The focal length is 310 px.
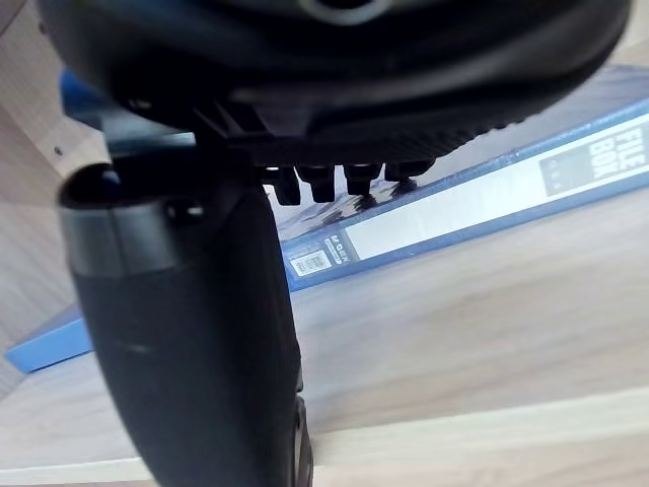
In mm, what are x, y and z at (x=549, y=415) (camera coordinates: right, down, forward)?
(56, 43, 78)

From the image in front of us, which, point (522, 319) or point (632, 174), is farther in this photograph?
point (632, 174)

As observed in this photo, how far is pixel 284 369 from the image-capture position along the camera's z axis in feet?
0.226

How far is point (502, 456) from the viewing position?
3.34 inches

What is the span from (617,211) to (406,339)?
0.299ft

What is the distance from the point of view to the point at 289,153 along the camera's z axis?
69mm

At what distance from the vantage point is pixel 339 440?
81mm

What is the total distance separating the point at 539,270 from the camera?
10.8 centimetres

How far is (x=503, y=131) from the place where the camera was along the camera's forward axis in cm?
13.8

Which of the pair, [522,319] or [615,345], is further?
[522,319]

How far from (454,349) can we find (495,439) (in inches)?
1.00

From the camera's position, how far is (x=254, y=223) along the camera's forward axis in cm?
6.1

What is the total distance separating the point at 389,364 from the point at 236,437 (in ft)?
0.188

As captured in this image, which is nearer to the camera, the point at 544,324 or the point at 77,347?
the point at 544,324

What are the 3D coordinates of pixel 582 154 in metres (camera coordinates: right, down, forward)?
(0.100, -0.036, 0.121)

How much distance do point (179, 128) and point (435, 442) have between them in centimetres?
10.0

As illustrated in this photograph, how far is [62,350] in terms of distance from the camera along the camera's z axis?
0.280 m

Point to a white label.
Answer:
(455,214)
